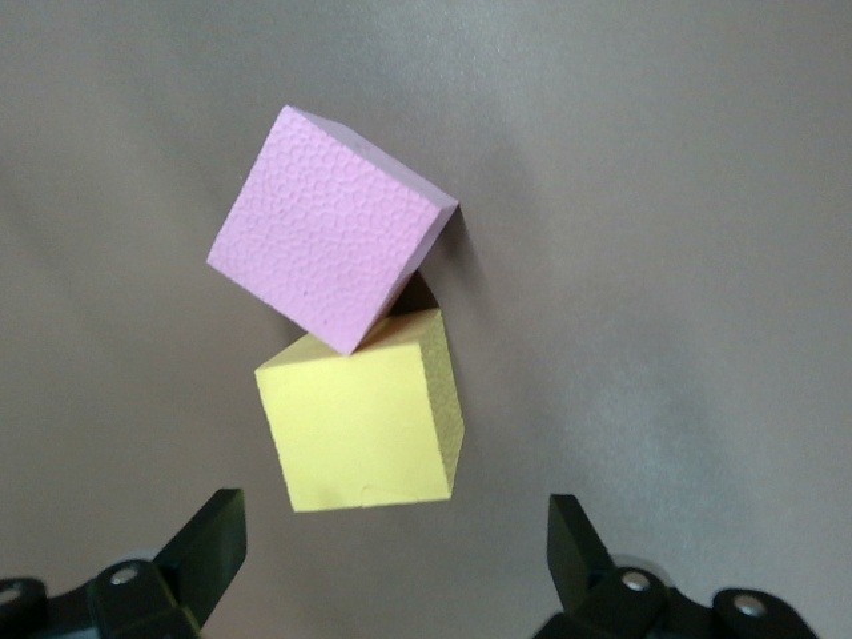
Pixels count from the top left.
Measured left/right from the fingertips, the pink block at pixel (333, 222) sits 2.0 cm to the left.
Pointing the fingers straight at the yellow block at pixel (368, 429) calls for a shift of 1.2 cm to the left and 2.3 cm up.
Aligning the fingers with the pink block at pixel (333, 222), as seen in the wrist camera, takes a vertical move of 9.4 cm up.
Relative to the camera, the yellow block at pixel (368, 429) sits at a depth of 18.5 cm.
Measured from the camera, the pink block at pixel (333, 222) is 16.4 cm away.
